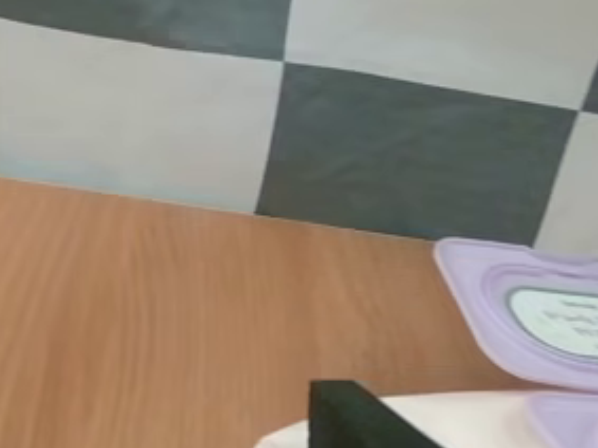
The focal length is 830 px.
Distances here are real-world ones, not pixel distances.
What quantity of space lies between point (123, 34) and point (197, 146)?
0.235ft

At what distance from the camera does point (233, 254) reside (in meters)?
0.418

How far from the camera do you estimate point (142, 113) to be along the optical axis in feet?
1.400

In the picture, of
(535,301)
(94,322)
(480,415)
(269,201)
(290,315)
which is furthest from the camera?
(269,201)

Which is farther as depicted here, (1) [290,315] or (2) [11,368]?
(1) [290,315]

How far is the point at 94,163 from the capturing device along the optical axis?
0.441 m

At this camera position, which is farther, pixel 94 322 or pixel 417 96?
pixel 417 96

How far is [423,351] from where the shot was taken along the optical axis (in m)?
0.384

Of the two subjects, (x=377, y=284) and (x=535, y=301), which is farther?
(x=377, y=284)

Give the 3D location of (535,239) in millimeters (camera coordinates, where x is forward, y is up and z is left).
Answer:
(477, -8, -127)

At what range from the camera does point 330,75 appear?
430mm

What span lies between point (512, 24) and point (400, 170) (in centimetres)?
9.3

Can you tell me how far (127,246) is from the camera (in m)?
0.403

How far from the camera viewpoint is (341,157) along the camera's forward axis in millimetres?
450

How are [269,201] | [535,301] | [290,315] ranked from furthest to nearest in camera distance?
[269,201], [290,315], [535,301]

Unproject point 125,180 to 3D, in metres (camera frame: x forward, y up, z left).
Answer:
(0.446, 0.024, 0.096)

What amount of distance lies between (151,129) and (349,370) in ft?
0.546

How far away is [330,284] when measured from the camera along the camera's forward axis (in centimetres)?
41.4

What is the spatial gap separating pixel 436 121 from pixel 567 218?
0.093 m

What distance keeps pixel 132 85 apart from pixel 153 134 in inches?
1.15

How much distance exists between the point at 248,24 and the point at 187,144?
7.2 centimetres

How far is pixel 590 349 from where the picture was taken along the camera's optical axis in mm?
283

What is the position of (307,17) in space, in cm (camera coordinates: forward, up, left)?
(41.6, 10.4, -0.3)
